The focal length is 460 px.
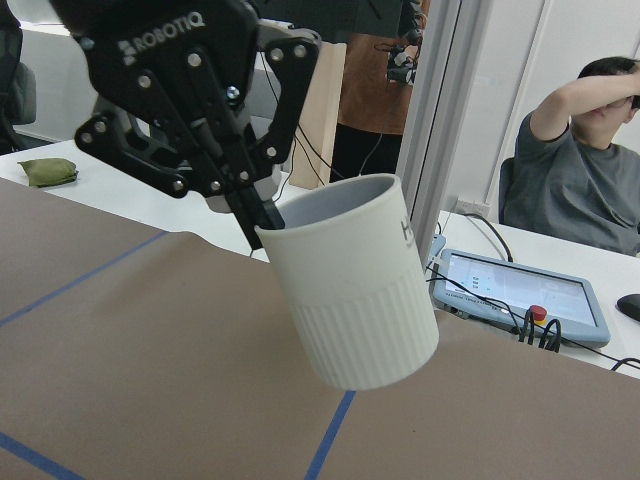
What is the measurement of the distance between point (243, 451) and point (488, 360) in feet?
1.052

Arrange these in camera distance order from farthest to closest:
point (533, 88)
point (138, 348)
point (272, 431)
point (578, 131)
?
point (533, 88) > point (578, 131) > point (138, 348) > point (272, 431)

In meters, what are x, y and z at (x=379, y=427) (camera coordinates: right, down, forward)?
(0.058, 0.189, 0.462)

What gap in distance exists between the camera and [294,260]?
22.0 centimetres

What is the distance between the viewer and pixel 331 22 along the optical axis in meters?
1.137

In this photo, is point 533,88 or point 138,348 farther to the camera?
point 533,88

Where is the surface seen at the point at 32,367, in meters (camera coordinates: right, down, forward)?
(-0.302, 0.135, 0.482)

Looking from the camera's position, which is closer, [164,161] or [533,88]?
[164,161]

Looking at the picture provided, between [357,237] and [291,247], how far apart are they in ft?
0.102

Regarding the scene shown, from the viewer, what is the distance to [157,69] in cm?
20.0

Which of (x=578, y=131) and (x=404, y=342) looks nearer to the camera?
(x=404, y=342)

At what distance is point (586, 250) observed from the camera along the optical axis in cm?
116.4

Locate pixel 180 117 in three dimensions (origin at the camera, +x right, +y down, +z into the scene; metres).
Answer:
(-0.064, -0.055, 0.209)

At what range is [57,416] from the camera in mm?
431

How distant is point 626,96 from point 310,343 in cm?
133.3

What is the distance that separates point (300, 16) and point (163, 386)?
0.992 meters

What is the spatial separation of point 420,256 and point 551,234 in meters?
0.967

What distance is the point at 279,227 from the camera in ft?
0.813

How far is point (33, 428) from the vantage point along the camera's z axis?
41.6 cm

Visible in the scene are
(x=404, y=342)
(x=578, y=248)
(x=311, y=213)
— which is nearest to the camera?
(x=404, y=342)

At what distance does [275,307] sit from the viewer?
62.3cm

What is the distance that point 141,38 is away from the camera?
0.193 metres

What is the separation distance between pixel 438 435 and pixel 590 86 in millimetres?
1106
